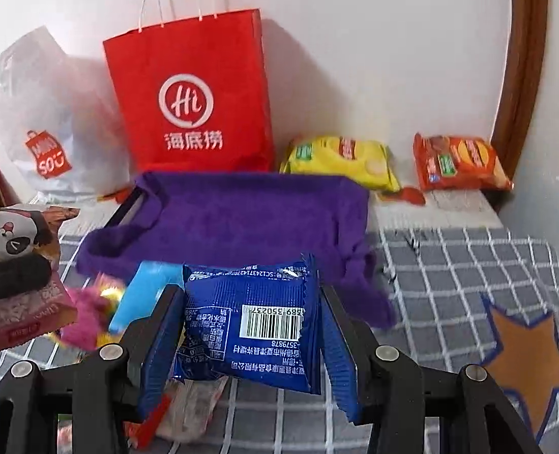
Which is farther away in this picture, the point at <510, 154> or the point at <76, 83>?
The point at <510, 154>.
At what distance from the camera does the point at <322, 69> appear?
47 centimetres.
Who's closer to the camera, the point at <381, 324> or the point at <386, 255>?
The point at <381, 324>.
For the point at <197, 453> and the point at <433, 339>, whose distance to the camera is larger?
The point at <433, 339>.
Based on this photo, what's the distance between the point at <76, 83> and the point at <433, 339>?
61 centimetres.
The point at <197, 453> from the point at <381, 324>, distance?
21 centimetres.
